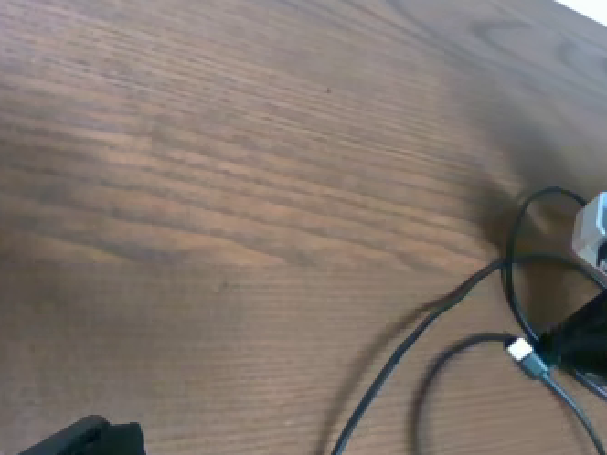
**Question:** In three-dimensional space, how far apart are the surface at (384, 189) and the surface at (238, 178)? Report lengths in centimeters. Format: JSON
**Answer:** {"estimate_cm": 10.4}

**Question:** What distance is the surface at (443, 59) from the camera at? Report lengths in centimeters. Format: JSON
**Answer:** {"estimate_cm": 49.5}

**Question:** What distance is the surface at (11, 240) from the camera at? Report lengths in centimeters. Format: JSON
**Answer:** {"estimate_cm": 27.1}

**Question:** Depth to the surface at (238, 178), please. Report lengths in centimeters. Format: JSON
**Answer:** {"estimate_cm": 34.1}

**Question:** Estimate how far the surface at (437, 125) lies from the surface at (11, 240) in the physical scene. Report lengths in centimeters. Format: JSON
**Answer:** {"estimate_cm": 30.2}

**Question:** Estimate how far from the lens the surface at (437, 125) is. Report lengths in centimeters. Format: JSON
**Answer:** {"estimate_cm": 45.2}

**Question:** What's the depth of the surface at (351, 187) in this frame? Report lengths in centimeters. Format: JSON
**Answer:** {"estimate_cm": 37.9}

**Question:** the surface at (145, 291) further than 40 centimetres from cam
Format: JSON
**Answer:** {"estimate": false}

